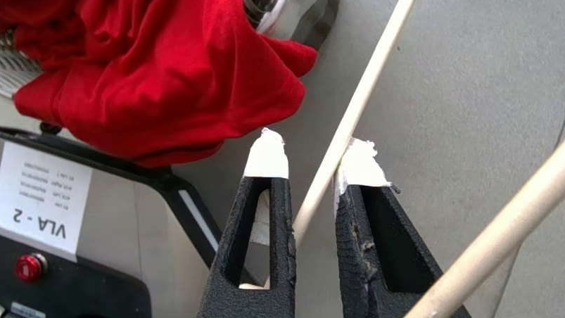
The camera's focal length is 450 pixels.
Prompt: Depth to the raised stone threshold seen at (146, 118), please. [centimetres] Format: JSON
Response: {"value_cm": null}

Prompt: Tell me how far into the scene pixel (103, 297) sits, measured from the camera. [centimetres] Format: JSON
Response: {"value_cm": 44.1}

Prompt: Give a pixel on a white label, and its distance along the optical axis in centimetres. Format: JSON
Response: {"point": [41, 200], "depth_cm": 43.7}

